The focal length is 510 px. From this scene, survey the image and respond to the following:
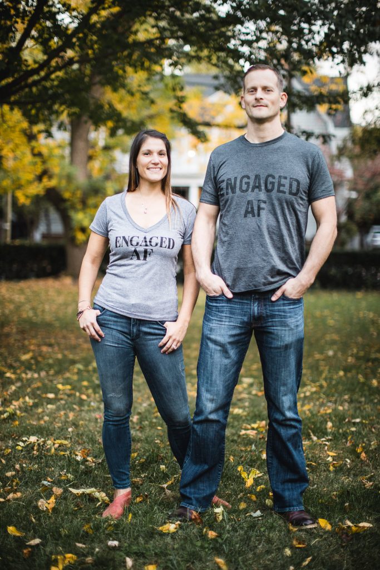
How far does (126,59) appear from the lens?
249 inches

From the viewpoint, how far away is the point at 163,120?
53.1 feet

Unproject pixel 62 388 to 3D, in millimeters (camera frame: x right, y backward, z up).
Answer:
(-1454, -5848, -1173)

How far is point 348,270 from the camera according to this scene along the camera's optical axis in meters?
17.5

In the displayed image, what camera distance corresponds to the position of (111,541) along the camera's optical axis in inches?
109

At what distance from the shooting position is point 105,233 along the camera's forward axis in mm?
3082

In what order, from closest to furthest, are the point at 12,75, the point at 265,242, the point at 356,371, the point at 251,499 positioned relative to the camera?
the point at 265,242 → the point at 251,499 → the point at 12,75 → the point at 356,371

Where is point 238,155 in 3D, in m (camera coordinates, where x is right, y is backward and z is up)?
(0.27, -2.88, 0.73)

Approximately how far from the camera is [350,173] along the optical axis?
2473 cm

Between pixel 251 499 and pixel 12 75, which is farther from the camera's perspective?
pixel 12 75

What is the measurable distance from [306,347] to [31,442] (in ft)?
17.9

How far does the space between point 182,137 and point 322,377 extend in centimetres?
1532

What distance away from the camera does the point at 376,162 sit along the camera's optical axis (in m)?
21.8

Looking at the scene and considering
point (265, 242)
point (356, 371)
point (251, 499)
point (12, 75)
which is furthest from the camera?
point (356, 371)

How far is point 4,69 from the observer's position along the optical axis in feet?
18.2

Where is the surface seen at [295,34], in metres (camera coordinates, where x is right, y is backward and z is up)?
(0.99, -4.86, 2.36)

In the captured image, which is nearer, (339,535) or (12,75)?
(339,535)

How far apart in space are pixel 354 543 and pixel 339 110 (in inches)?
228

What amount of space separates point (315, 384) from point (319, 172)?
412 cm

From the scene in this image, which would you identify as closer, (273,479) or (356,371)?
(273,479)

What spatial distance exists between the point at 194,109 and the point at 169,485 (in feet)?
57.2

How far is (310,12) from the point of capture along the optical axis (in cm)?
440

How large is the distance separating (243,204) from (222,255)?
311mm
